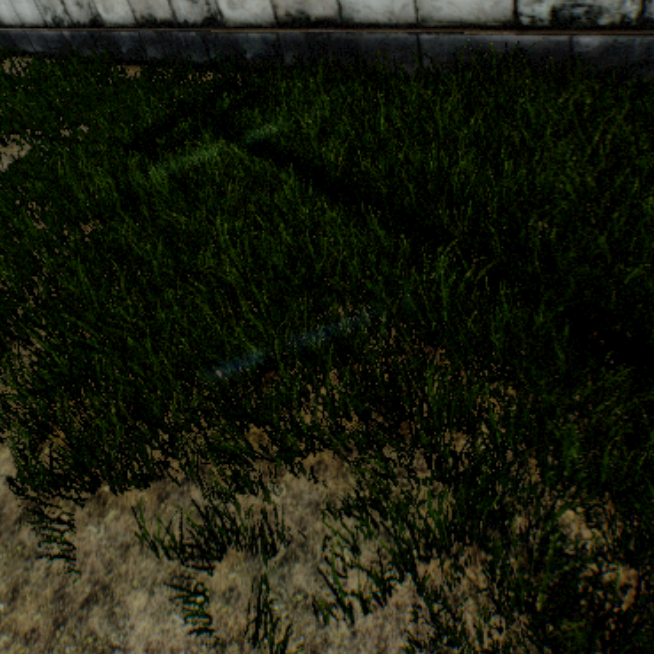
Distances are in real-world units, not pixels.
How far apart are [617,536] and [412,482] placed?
3.89ft

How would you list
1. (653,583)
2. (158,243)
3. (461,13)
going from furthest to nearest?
(461,13) > (158,243) > (653,583)

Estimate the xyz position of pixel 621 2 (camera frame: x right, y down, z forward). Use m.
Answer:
(2.97, -3.32, 5.72)

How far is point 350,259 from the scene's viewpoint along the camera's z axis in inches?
206

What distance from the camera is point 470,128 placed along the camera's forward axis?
6126 mm

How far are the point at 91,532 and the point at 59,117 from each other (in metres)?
8.26

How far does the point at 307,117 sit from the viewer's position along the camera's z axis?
264 inches

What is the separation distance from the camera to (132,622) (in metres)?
3.94

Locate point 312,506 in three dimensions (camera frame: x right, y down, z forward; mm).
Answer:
(-131, 1196, 4216)

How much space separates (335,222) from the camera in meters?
5.76

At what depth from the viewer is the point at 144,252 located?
586 cm

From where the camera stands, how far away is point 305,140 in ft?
21.1

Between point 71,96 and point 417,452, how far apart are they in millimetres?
9212

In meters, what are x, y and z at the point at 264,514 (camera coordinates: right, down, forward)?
(-0.44, 1.22, 4.04)

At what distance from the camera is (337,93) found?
7236mm

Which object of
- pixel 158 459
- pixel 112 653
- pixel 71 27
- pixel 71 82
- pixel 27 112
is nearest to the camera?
pixel 112 653

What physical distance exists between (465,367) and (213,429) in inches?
78.8

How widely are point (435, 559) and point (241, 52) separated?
8.23 metres

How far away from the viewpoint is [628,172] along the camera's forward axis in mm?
5247

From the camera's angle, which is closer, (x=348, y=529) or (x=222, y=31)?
(x=348, y=529)

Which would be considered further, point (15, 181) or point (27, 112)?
point (27, 112)

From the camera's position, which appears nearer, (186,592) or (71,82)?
(186,592)

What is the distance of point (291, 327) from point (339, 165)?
191 cm
